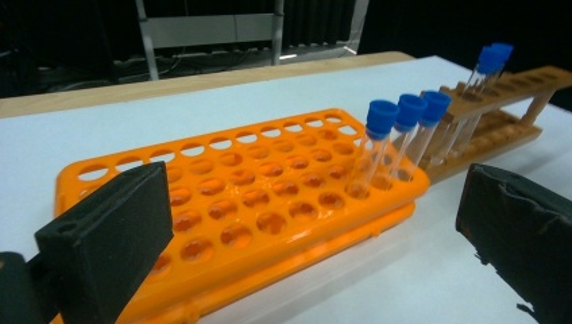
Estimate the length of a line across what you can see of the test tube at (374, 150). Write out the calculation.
Physical size ≈ 1.4 cm
Edge pixels: (360, 145), (382, 153)
Size in the image = √((382 − 360)² + (153 − 145)²) = 23 px
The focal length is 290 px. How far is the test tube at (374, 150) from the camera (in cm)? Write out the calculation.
Distance = focal length × physical size ÷ size in the image = 290 × 1.4 ÷ 23 = 17.7 cm
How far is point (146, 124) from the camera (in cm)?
33.2
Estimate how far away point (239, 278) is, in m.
0.170
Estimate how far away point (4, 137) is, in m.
0.293
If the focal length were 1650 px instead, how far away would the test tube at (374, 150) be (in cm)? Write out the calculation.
Distance = focal length × physical size ÷ size in the image = 1650 × 1.4 ÷ 23 = 100.4 cm
